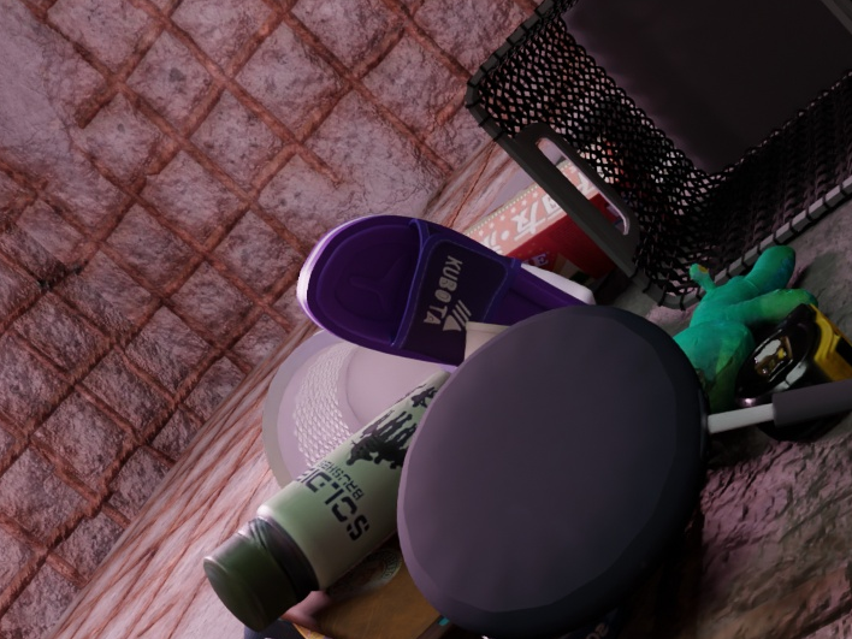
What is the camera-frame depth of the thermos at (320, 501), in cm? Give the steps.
Edges: (203, 567), (450, 374)
True size across the view ≈ 23.1 cm
Size in pixels = √((450 − 203)² + (567 − 374)²) = 313 px
Focal length ≈ 1100 px
Distance from the camera = focal length × true size ÷ size in pixels = 1100 × 23.1 ÷ 313 = 81.2 cm
